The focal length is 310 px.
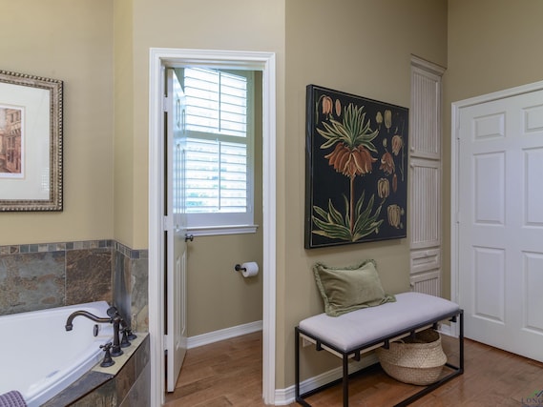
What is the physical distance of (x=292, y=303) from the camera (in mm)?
1919

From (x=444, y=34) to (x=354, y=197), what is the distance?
6.52 ft

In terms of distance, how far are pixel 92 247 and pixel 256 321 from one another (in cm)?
162

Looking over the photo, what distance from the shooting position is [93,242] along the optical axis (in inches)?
82.4

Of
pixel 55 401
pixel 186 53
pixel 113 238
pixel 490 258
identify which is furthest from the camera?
pixel 490 258

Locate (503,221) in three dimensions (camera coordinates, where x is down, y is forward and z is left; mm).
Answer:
(148, 2615, -1881)

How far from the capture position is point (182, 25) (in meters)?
1.79

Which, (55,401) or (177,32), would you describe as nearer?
(55,401)

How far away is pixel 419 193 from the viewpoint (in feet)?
9.23

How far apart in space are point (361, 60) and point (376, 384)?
2.23 m

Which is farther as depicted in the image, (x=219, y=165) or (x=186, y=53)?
(x=219, y=165)

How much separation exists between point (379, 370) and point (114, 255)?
2.06m

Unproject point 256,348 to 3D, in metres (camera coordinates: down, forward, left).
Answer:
(1.21, 2.60, 0.13)

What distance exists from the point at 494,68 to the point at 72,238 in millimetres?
3517

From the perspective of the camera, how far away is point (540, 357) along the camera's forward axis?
2427 millimetres

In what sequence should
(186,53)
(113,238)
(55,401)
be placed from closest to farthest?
(55,401), (186,53), (113,238)

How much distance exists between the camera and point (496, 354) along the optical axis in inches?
101

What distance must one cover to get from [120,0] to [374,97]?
186 cm

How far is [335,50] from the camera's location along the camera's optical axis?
210 centimetres

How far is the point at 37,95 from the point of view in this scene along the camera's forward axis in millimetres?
1914

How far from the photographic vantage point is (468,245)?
285cm

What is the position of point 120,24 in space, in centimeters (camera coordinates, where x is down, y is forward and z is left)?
(-117, 200, 98)

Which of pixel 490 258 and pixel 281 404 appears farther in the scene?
pixel 490 258
